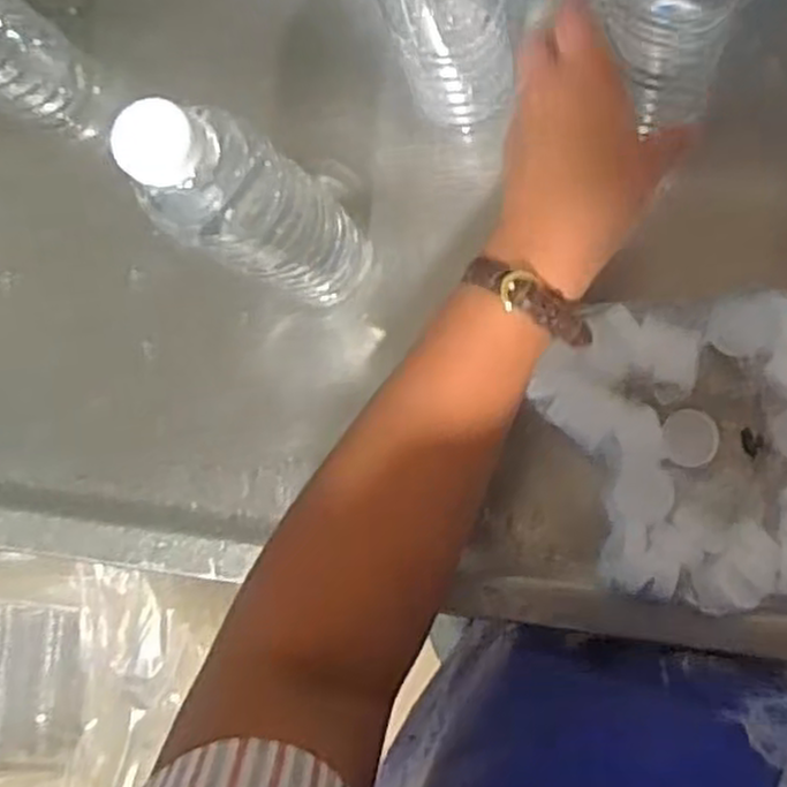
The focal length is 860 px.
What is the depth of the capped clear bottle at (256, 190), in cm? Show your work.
Endpoints: (116, 114), (360, 286)
Actual size: about 14.6 cm
Size in the image = sqrt((360 - 116)^2 + (286 - 114)^2) = 299 px
Distance from the camera = focal length * actual size / size in the image = 860 * 14.6 / 299 = 42.0 cm
